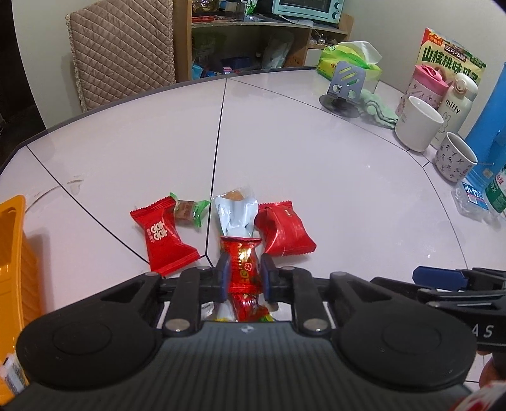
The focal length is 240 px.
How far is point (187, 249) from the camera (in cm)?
19.7
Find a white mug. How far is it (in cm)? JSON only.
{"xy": [416, 122], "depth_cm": 32.9}
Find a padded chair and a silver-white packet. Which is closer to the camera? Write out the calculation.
Padded chair: at (123, 53), depth: about 71.6 cm
Silver-white packet: at (235, 217), depth: about 21.9 cm
Compare the depths: 21.9 < 71.6
Closer: silver-white packet
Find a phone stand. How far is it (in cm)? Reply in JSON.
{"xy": [344, 85], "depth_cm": 37.6}
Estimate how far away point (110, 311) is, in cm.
6.0
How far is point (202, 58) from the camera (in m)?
1.075
